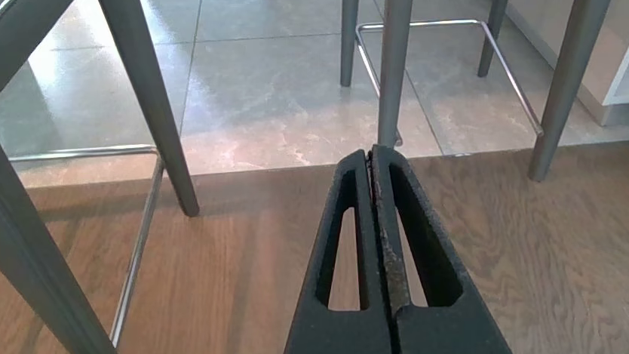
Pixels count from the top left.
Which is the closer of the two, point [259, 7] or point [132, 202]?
Between point [259, 7] and point [132, 202], the one that comes first in depth is point [132, 202].
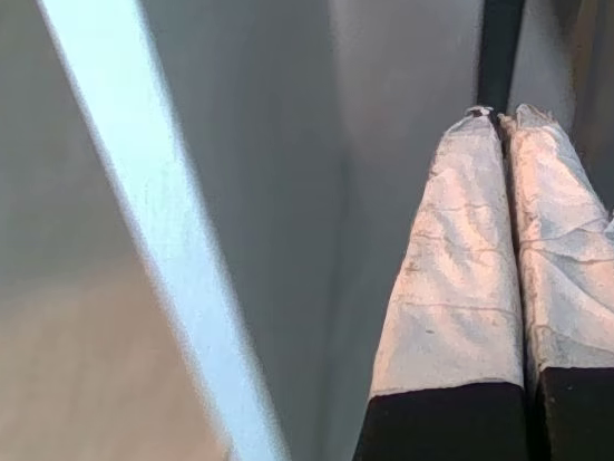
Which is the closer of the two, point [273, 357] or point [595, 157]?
Between point [273, 357] and point [595, 157], the one that comes first in depth is point [595, 157].
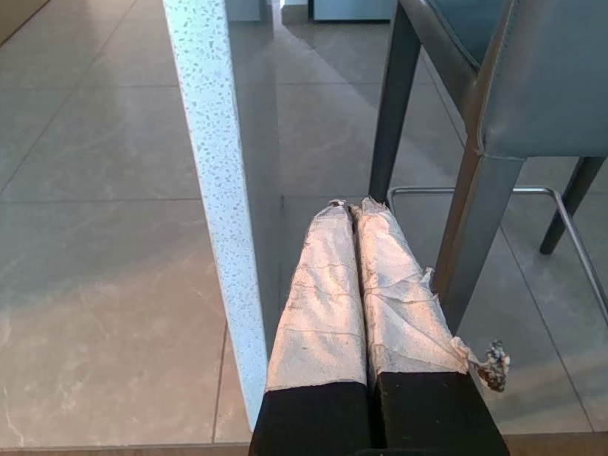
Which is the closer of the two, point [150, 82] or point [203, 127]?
Between point [150, 82] and point [203, 127], the one that comes first in depth is point [203, 127].
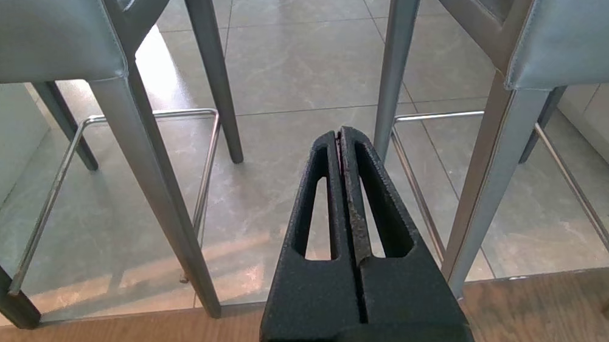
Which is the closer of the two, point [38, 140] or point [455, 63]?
Between point [38, 140] and point [455, 63], the one that comes first in depth is point [38, 140].
